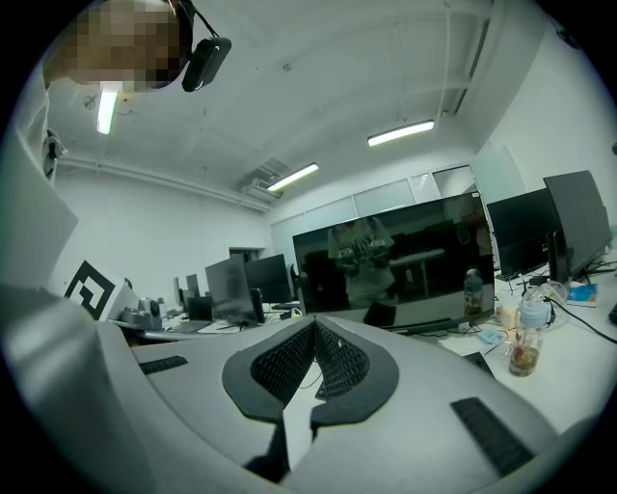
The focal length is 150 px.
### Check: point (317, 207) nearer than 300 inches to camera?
Yep

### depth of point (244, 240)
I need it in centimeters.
337.3

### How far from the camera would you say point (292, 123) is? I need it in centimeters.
215.3

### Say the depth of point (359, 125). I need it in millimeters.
2396

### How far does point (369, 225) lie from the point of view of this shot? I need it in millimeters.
398

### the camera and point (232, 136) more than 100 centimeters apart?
Yep

